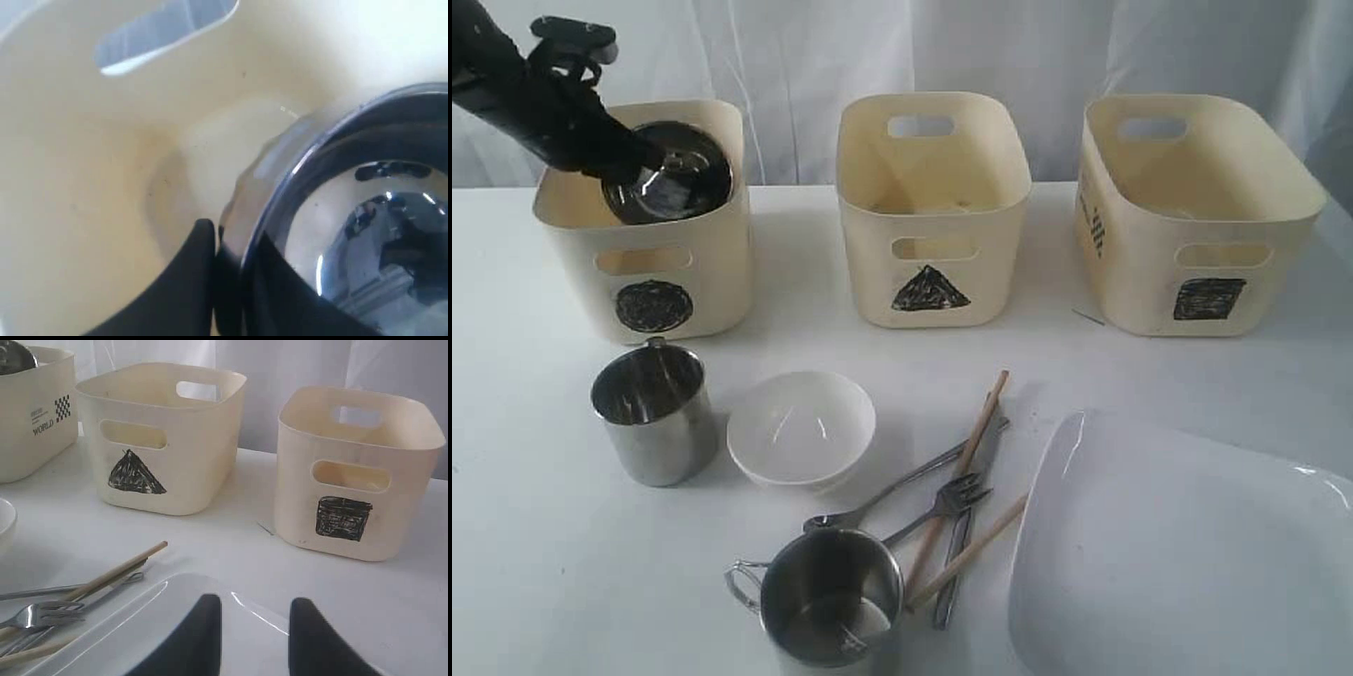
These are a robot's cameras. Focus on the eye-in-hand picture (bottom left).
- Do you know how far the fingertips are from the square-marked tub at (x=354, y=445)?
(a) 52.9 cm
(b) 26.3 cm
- b
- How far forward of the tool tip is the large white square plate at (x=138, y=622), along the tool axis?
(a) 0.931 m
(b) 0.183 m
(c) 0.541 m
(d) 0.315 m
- b
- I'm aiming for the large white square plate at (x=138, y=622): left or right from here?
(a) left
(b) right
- a
